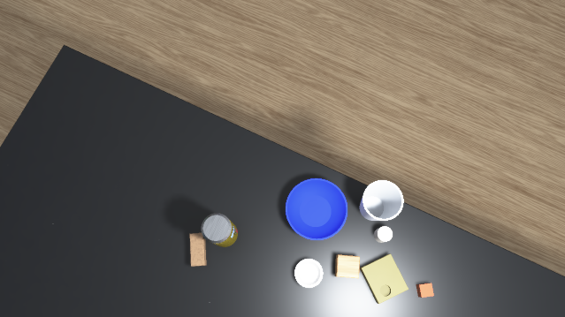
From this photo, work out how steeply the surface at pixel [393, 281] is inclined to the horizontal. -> Around 1 deg.
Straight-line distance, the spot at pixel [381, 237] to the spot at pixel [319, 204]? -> Around 5 inches.
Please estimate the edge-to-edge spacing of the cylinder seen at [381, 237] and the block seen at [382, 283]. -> Around 1 inch.
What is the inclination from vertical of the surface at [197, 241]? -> Around 90 deg.
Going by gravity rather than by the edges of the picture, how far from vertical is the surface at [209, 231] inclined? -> Around 89 deg.
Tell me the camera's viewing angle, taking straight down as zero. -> Around 13 deg.
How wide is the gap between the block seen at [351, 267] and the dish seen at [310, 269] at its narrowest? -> Around 1 inch.
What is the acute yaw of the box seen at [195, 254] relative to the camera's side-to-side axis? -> Around 86 deg.
